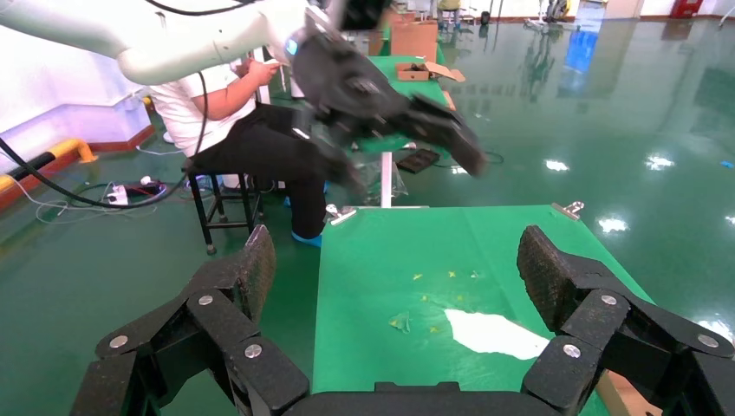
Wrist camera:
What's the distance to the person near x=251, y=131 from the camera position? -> 1.56 metres.
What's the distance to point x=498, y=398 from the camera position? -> 0.07 metres.
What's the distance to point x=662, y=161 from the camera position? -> 2.66 metres.
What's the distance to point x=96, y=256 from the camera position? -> 1.93 metres.
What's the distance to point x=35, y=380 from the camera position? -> 1.37 metres.
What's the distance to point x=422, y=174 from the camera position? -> 2.61 metres.
